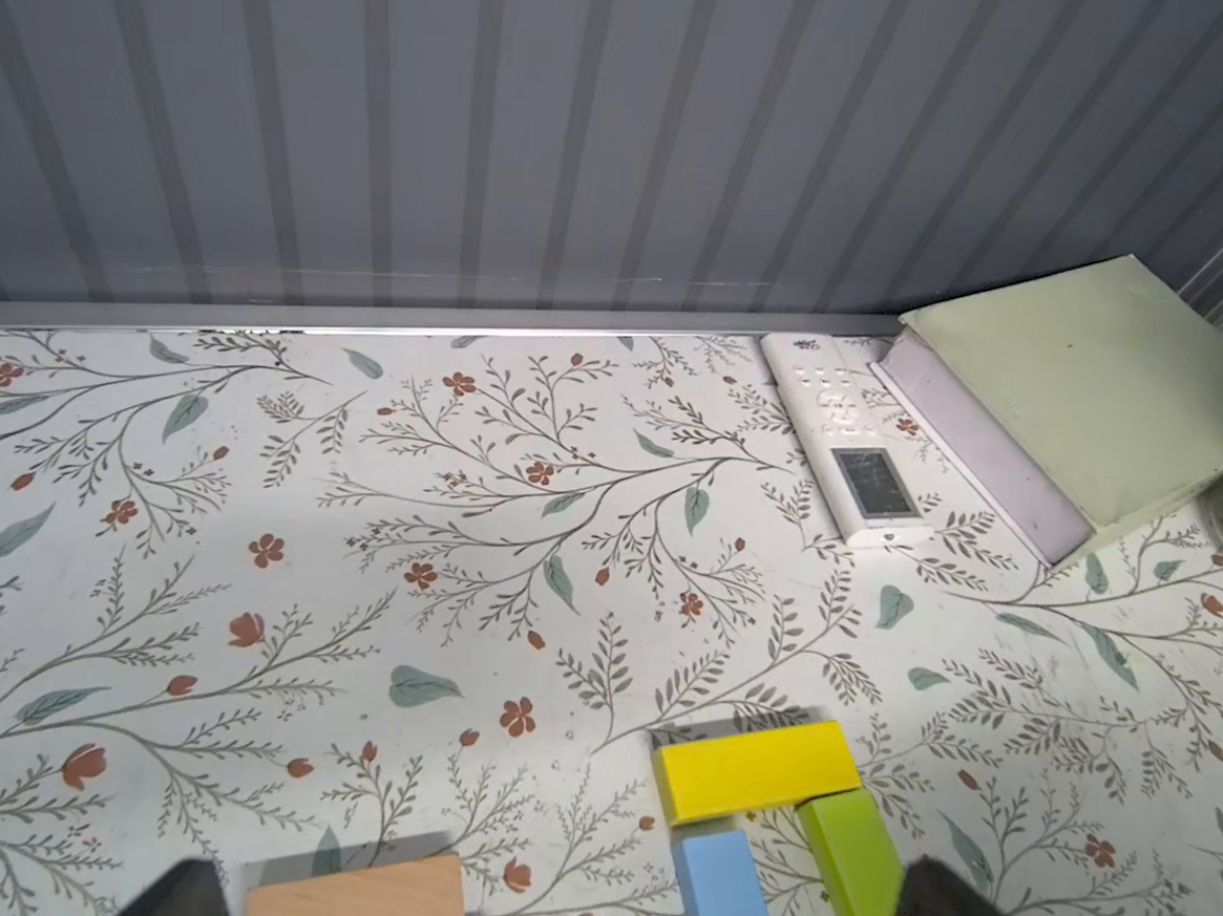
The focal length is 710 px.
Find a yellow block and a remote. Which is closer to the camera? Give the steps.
Yellow block: pixel (771, 768), depth ~ 31.1 cm
Remote: pixel (868, 502), depth ~ 40.8 cm
Comparison: 31.1 < 40.8
Answer: yellow block
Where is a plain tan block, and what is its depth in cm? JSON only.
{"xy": [358, 912], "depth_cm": 25.3}
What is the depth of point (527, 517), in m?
0.381
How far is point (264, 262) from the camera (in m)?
0.446
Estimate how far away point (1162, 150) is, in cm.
51.1
